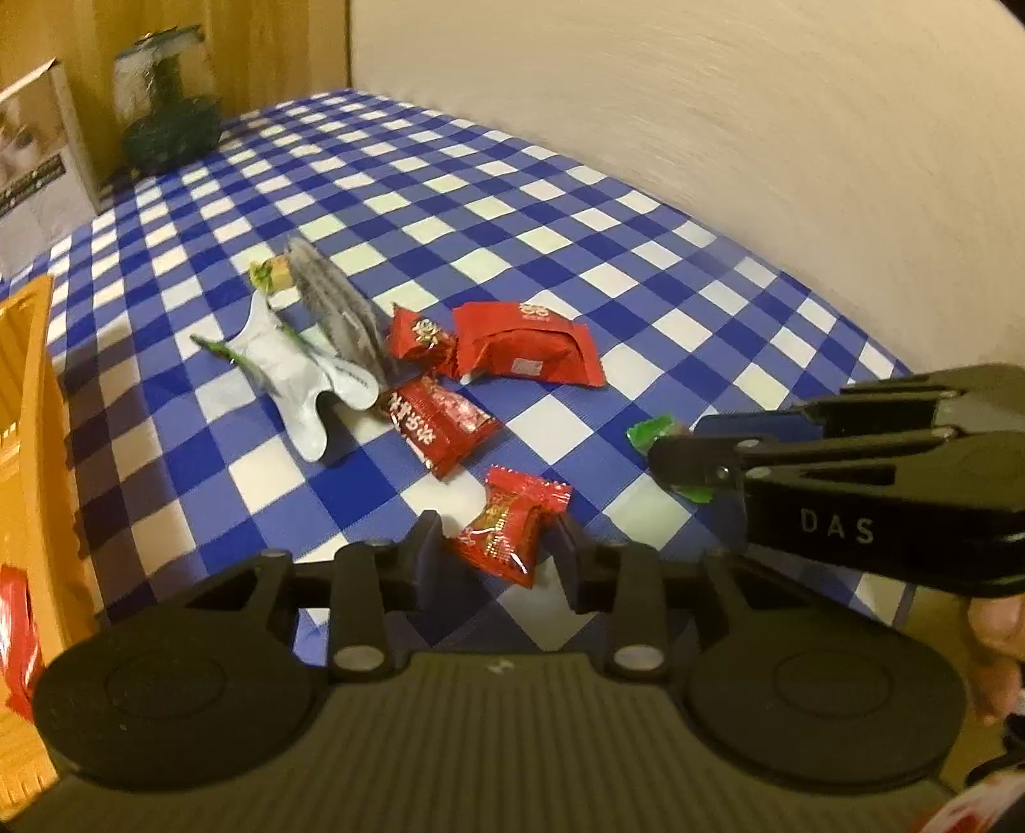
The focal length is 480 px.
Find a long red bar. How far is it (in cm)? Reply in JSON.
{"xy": [435, 423], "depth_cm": 18.7}
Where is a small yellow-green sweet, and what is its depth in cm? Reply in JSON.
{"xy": [275, 275], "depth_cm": 25.3}
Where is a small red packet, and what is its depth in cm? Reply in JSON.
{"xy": [419, 333], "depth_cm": 20.7}
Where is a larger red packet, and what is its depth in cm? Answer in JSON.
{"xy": [532, 343], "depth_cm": 21.0}
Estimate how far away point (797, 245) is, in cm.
29.4
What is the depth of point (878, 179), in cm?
21.7
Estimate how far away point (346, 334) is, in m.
0.185
